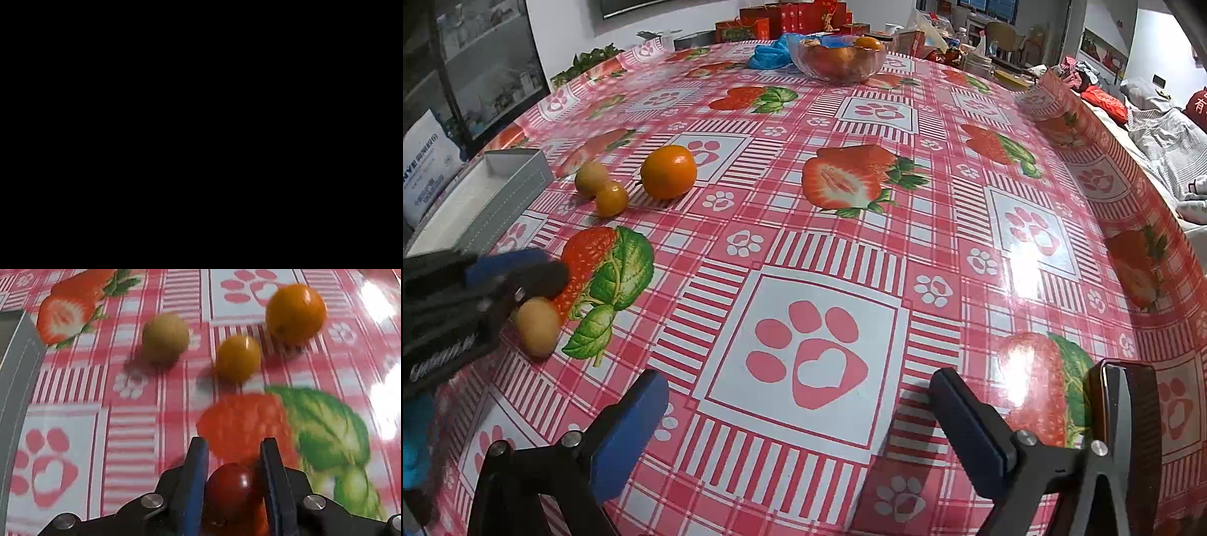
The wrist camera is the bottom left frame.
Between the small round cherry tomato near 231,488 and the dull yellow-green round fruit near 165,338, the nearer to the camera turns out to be the small round cherry tomato.
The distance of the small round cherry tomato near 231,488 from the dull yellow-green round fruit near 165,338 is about 0.08 meters.
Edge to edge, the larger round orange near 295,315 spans 0.04 meters.
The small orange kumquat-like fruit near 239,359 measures 0.02 meters across.
